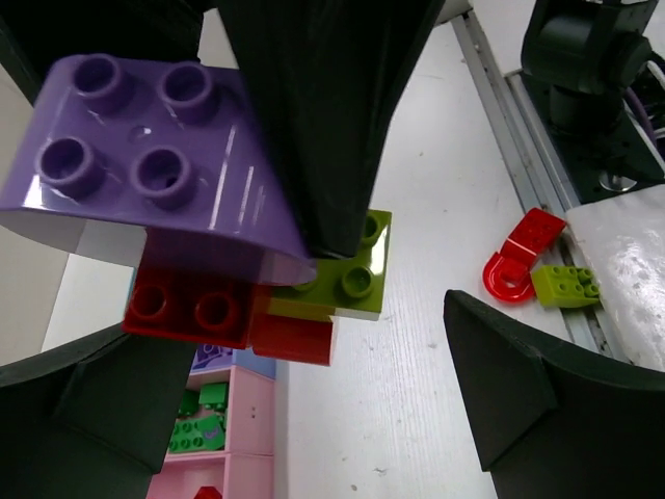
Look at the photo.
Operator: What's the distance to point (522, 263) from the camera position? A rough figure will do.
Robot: 37 centimetres
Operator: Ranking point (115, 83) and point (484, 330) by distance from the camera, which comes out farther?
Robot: point (484, 330)
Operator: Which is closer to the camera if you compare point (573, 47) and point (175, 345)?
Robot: point (175, 345)
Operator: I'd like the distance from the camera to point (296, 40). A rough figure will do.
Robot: 6 centimetres
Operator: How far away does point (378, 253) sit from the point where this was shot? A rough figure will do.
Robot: 12 centimetres
